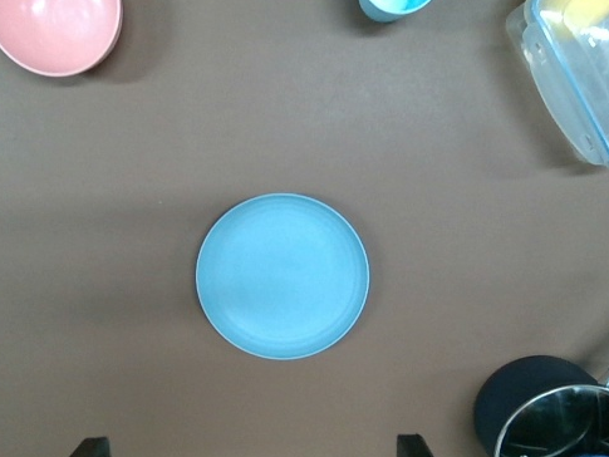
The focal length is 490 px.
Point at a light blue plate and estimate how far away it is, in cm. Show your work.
Pixel: (283, 264)
Endpoints: (196, 276), (368, 276)
Size in the image = 368 - 196 = 172 px
Physical size ≈ 20.2 cm
Distance from the camera = focal length · physical size / size in the image = 490 · 20.2 / 172 = 57.5 cm
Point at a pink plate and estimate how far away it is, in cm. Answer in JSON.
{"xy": [52, 13], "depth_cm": 49.9}
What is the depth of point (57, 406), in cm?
62.8
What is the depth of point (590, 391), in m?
0.530
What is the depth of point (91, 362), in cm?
61.2
